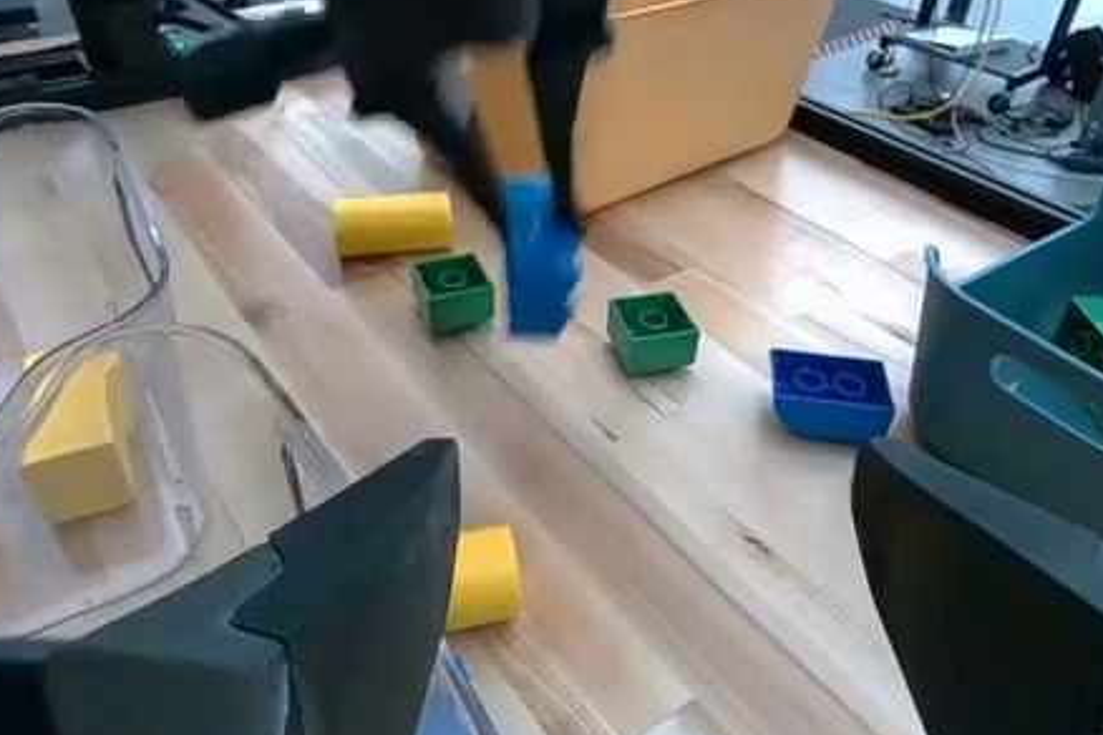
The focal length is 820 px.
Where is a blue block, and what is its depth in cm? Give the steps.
Pixel: (832, 391)
Edges: (772, 391), (892, 405)
Size in pixels = √((892 - 772)² + (405 - 391)²) = 121 px
Physical size ≈ 4.7 cm
Depth = focal length × physical size / size in pixels = 820 × 4.7 / 121 = 31.9 cm
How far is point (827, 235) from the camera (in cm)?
46.6
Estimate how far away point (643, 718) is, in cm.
23.5
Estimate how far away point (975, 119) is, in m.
2.828
